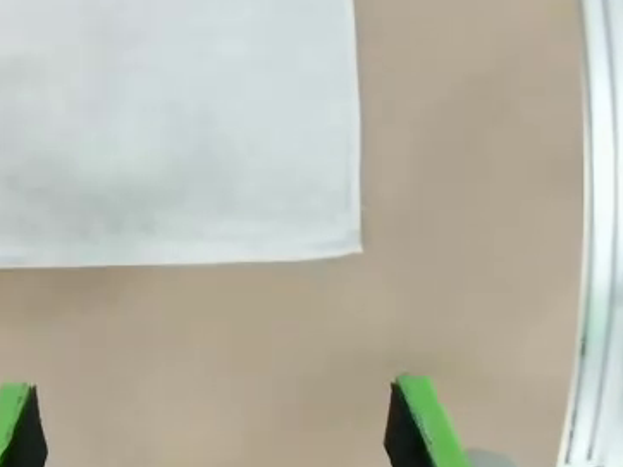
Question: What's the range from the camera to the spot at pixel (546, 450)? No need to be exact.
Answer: 48 centimetres

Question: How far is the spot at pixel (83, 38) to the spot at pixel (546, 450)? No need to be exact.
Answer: 48 centimetres

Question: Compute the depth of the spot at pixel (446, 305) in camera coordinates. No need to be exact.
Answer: 45 centimetres

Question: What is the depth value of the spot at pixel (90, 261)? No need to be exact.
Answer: 43 centimetres

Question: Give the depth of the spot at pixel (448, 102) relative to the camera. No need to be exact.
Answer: 43 centimetres

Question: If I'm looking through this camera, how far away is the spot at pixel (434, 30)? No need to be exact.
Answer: 42 centimetres

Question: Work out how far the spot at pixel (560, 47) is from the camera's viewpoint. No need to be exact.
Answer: 43 centimetres

